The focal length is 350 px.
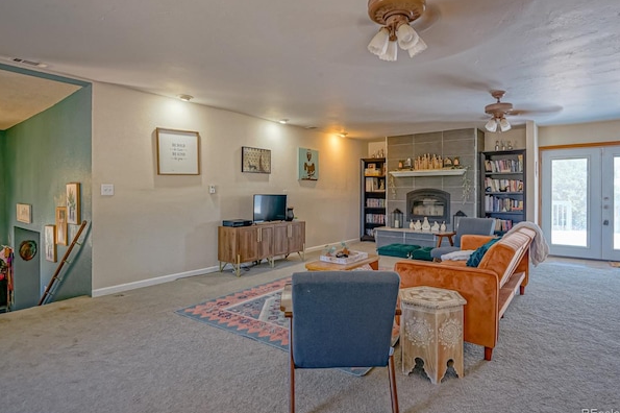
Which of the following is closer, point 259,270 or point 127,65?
point 127,65

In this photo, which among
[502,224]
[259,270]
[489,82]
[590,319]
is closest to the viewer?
[590,319]

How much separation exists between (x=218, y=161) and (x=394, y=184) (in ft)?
13.4

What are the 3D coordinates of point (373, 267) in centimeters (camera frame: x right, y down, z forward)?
(78, 74, 426)

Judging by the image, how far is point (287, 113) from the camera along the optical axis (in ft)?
18.4

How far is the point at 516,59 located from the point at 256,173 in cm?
405

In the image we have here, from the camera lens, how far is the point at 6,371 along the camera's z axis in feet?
8.13

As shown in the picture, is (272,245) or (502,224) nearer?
(272,245)

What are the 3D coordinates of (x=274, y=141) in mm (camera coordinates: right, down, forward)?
(-638, -1183, 6335)

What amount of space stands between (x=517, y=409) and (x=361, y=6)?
2.66m

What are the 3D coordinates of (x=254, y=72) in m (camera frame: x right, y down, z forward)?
(-0.58, -1.42, 3.69)

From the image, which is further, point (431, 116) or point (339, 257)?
point (431, 116)

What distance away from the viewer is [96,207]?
4.11m

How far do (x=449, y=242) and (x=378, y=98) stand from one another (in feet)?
9.53

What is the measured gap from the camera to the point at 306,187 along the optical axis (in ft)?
23.1

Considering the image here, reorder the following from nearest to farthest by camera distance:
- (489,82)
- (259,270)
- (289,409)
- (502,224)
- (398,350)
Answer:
(289,409) < (398,350) < (489,82) < (259,270) < (502,224)

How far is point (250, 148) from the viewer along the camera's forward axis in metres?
5.83

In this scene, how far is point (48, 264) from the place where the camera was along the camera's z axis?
17.6 ft

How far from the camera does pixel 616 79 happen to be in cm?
383

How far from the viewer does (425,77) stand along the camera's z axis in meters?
3.82

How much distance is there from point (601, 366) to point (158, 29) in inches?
161

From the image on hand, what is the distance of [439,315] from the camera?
2269 mm

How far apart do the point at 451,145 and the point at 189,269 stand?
5445 millimetres
